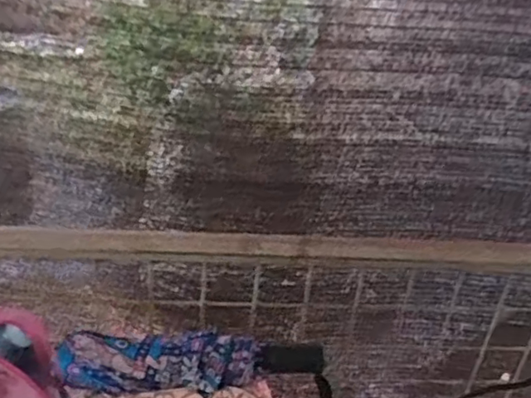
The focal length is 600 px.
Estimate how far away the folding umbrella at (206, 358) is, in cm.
61.1
